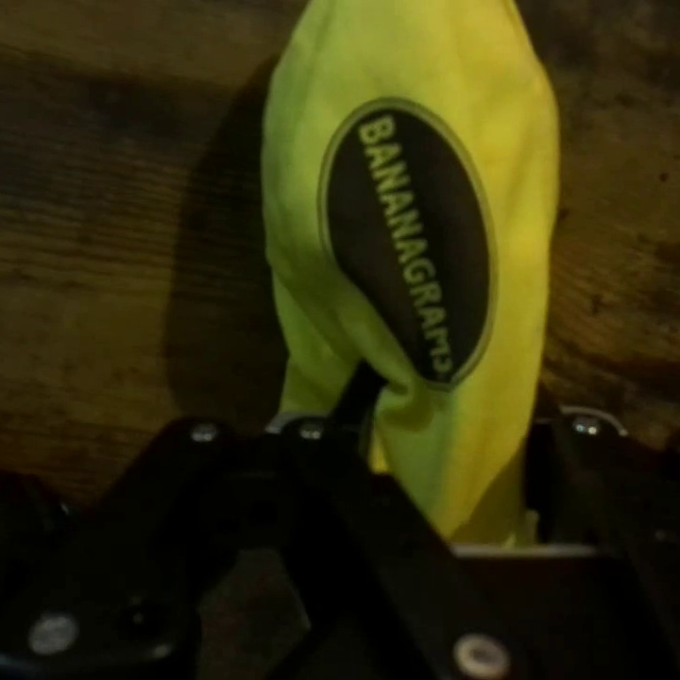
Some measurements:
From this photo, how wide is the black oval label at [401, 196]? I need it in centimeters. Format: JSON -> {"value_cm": 2.8}
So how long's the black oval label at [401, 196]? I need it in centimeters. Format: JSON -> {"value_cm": 4.5}
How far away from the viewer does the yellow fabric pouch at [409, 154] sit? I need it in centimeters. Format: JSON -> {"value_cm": 12.4}
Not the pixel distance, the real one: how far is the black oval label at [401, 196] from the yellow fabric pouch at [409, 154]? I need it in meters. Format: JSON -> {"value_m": 0.008}
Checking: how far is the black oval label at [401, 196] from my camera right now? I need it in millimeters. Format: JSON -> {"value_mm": 126}
